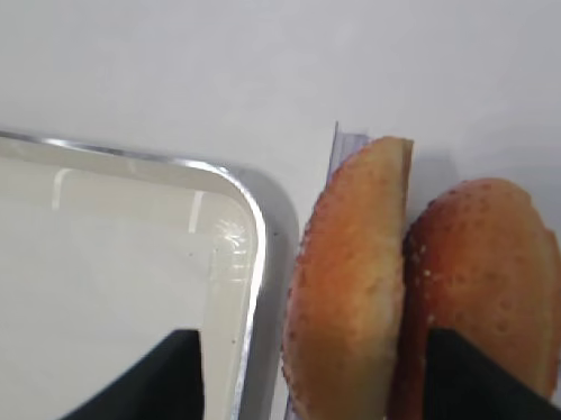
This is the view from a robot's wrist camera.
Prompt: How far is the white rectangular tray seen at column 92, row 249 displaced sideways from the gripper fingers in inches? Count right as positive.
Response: -3.8

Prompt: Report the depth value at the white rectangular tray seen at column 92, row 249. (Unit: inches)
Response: 9.5

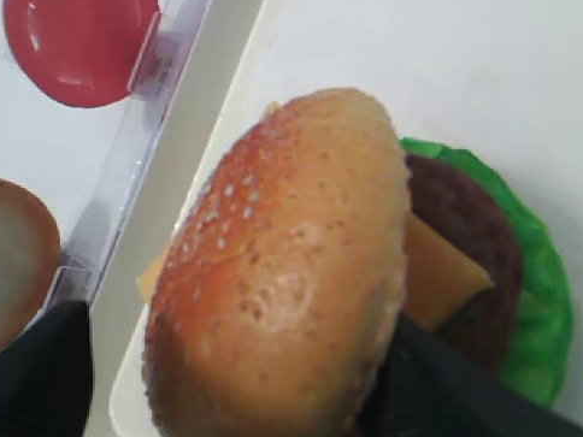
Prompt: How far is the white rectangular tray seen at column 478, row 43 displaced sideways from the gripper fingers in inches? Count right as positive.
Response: 3.6

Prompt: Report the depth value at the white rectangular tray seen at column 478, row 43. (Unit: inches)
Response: 8.3

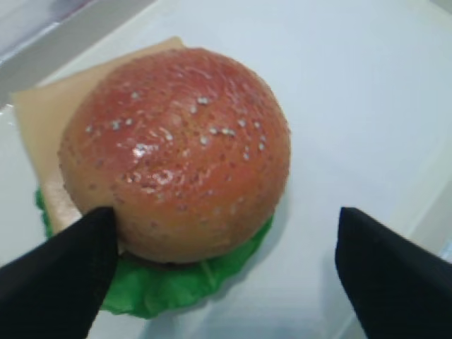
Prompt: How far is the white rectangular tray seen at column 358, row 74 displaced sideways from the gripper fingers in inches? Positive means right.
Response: 3.5

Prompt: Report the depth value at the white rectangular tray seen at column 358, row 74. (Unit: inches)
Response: 9.2

